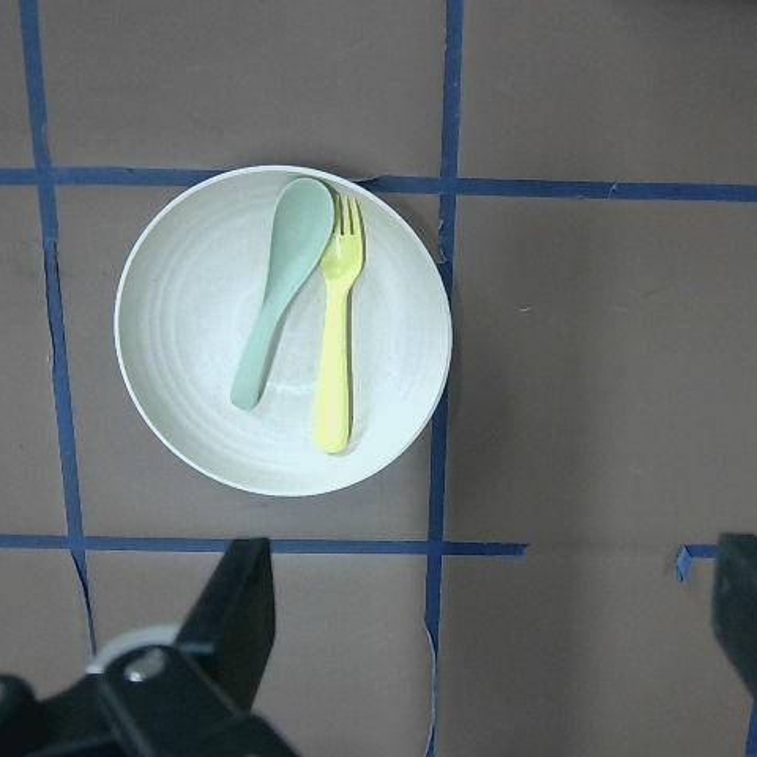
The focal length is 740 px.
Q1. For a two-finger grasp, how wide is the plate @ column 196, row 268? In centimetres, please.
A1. 19.9 centimetres

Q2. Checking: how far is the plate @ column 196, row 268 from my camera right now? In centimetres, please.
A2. 44.9 centimetres

